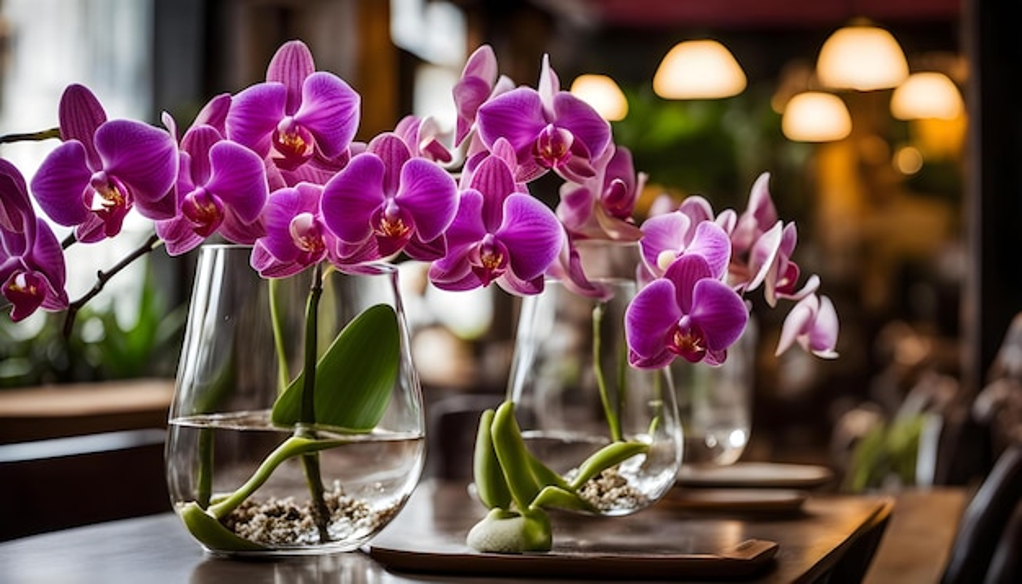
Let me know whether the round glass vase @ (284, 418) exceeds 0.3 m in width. no
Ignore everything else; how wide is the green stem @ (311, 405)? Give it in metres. I'd say 0.01 m.
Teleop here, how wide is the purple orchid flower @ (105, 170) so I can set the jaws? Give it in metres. 0.09 m
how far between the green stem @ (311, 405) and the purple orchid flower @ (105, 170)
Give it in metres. Looks like 0.23 m.
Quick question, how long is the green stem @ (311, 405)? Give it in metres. Approximately 0.19 m.
